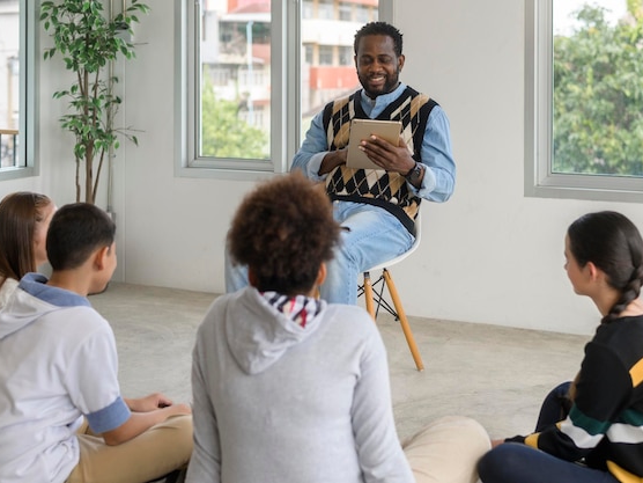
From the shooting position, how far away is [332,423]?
1.79m

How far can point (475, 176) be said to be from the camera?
16.0 ft

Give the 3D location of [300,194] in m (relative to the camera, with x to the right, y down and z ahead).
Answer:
(-0.04, -0.08, 1.81)

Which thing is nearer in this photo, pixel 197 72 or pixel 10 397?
pixel 10 397

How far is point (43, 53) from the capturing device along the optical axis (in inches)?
224

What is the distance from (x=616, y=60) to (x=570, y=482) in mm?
2810

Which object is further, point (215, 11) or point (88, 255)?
point (215, 11)

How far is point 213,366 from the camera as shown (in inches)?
73.2

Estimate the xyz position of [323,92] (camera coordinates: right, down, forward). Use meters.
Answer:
(0.01, -0.77, 5.34)

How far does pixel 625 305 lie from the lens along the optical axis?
87.7 inches

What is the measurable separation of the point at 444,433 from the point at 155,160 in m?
3.68

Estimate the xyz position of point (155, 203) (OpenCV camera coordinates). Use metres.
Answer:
(-0.93, -0.21, 5.77)

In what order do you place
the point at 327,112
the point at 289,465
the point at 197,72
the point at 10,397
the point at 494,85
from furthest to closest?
the point at 197,72 → the point at 494,85 → the point at 327,112 → the point at 10,397 → the point at 289,465

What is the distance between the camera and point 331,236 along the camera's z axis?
5.97 feet

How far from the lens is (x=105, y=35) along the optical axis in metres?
5.47

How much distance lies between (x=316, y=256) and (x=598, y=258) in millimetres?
762

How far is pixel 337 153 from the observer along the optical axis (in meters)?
3.80

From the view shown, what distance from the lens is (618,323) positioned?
2196mm

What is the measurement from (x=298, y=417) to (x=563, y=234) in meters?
3.17

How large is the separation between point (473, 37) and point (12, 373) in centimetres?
324

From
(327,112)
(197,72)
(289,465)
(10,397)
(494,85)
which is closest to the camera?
(289,465)

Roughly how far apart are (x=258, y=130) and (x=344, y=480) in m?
3.90

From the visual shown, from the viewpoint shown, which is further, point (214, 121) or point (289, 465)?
point (214, 121)
